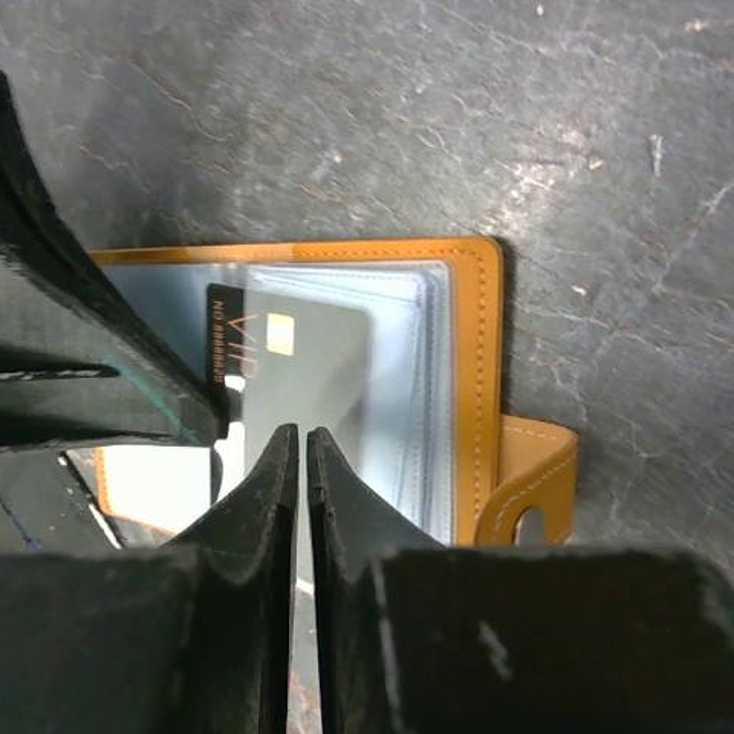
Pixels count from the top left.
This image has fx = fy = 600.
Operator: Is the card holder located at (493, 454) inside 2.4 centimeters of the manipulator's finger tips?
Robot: nope
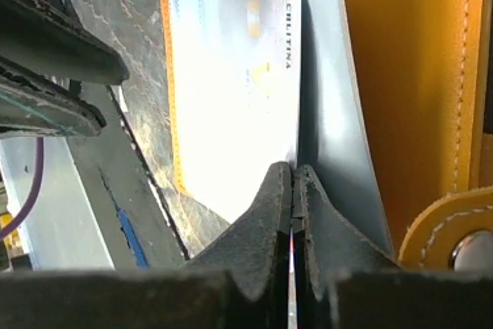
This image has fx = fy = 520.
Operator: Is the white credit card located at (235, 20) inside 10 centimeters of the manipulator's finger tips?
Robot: yep
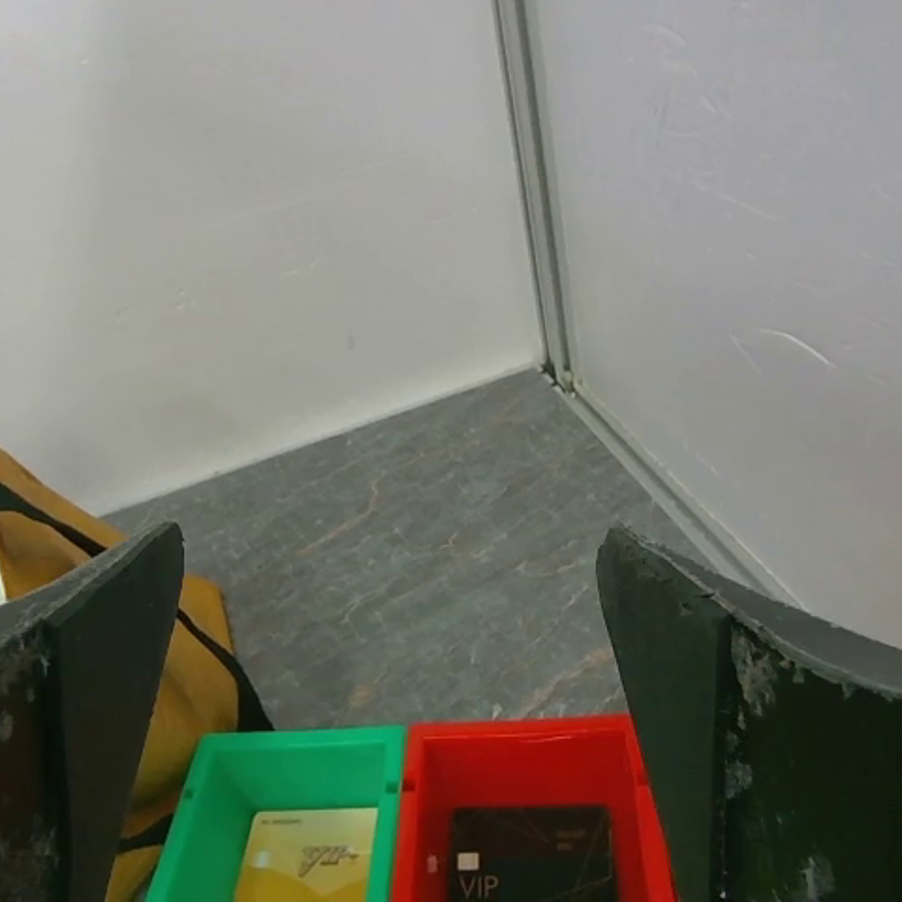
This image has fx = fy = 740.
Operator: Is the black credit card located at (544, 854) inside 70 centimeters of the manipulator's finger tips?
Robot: yep
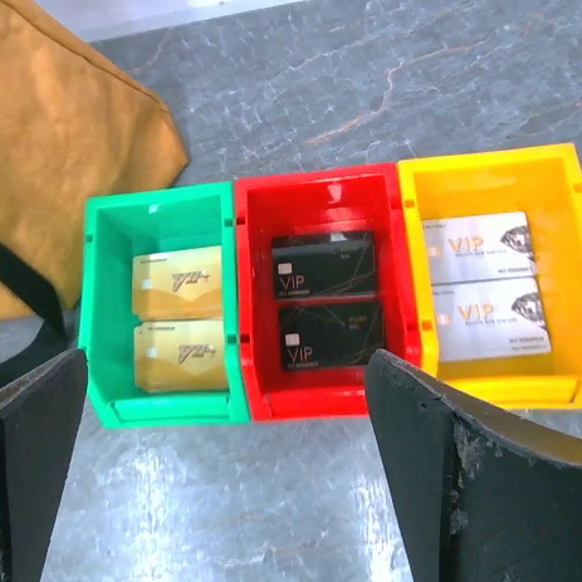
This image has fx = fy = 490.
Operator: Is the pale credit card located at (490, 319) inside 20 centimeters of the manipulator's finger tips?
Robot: nope
